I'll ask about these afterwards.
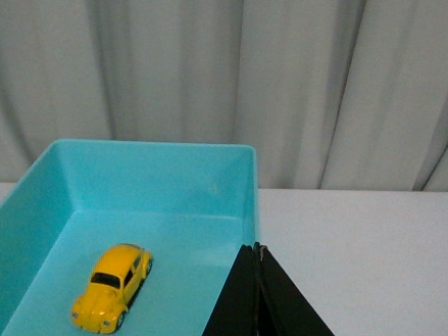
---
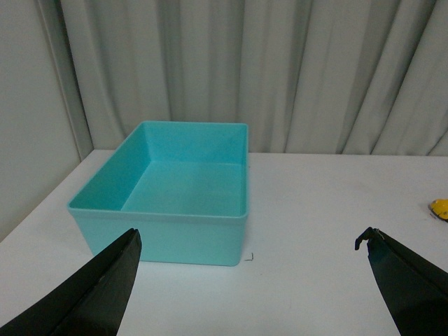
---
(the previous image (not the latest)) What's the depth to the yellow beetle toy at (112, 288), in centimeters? 37.6
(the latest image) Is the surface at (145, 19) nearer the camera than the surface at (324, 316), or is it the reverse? surface at (324, 316)
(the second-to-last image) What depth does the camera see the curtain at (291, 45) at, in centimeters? 45.7
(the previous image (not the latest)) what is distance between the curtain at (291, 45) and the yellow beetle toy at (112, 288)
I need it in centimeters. 31.7
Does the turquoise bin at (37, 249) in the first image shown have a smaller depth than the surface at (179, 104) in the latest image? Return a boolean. True
